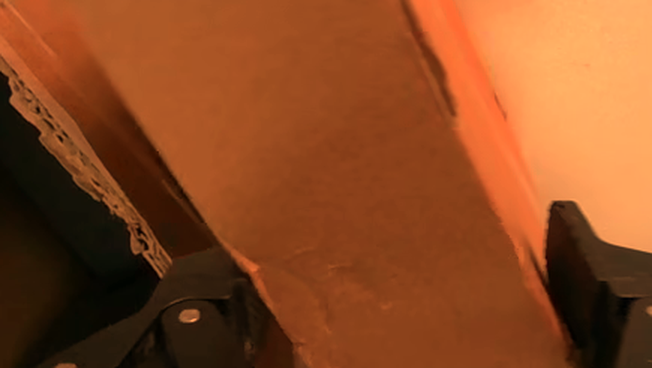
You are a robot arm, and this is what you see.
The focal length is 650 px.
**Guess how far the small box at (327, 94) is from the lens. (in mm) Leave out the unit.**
113

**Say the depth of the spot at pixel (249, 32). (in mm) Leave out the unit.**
110

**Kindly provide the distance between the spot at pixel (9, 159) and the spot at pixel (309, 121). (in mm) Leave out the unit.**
422

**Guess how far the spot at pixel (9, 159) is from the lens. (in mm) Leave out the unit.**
475

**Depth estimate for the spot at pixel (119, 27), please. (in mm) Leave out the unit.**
112

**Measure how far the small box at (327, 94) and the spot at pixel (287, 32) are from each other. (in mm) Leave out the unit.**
12

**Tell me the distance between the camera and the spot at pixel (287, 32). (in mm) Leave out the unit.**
109

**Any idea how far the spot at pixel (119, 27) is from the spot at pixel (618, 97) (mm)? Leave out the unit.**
343

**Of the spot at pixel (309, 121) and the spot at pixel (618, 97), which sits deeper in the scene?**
spot at pixel (618, 97)

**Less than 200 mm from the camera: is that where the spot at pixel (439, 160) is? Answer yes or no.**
yes

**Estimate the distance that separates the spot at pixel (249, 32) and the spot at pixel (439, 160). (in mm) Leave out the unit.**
39

